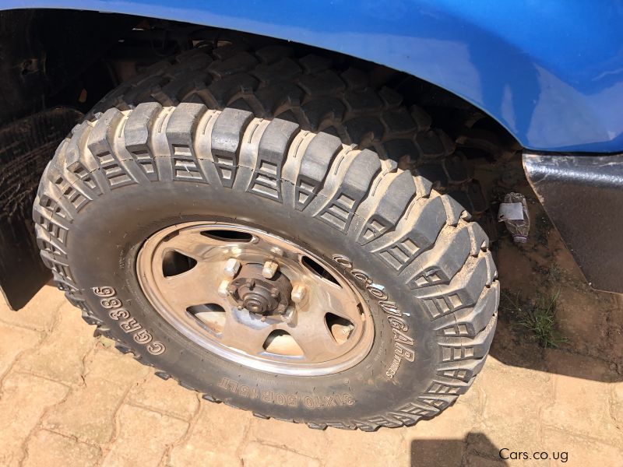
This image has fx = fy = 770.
* **proximity winner pixel (x=49, y=311) vs the silver wheel rim:** the silver wheel rim
* **pixel (x=403, y=174) z distance from camera:** 3.3 ft
* **line length the silver wheel rim at (x=240, y=331) to pixel (x=366, y=380):** 0.8 ft
* **pixel (x=52, y=180) / pixel (x=49, y=311) distance:** 1.7 ft
* **pixel (x=52, y=180) distance to camera:** 3.6 ft
